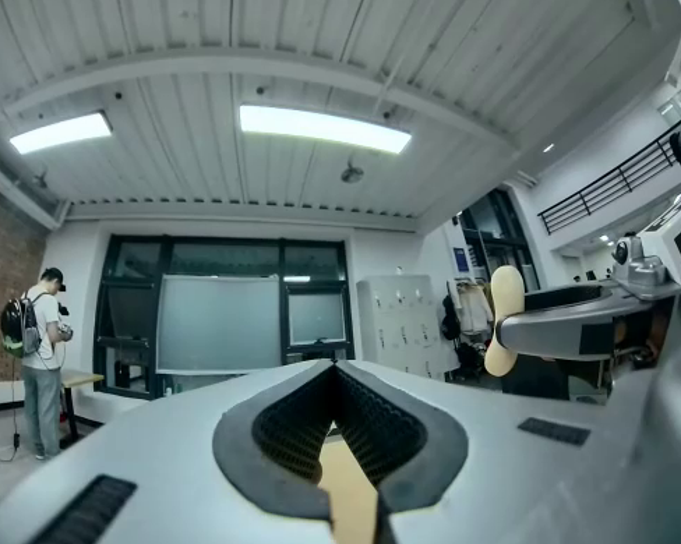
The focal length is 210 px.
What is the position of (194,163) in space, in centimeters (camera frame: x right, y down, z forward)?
(-142.2, -104.6, 164.0)

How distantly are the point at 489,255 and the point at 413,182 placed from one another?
3.337 metres

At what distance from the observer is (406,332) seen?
7.443 ft

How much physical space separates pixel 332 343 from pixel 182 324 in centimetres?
194.4

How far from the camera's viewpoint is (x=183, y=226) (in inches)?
88.69

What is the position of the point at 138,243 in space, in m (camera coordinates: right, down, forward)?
(-2.779, -0.358, 2.192)

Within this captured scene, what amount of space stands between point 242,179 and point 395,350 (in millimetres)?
2474

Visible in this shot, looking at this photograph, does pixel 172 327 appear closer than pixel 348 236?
Yes

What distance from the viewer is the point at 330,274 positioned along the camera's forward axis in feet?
9.991

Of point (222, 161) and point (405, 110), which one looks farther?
point (222, 161)

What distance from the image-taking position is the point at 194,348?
217.3 cm

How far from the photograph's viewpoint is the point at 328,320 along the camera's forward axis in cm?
282.2

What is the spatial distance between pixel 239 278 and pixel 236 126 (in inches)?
71.69

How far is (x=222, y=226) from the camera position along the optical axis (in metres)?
2.408

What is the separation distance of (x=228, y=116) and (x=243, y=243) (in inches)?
69.05

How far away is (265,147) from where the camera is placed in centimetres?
163.9

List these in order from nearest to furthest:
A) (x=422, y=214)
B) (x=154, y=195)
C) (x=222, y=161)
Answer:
(x=222, y=161)
(x=154, y=195)
(x=422, y=214)

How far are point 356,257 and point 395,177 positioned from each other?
116.1cm

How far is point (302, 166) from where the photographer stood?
1955 millimetres

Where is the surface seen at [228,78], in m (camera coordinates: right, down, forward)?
(-0.745, -1.289, 0.973)

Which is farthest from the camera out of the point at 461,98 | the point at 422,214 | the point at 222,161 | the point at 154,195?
the point at 422,214

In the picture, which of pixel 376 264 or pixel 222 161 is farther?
pixel 376 264

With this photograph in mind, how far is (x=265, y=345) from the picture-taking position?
8.077 feet
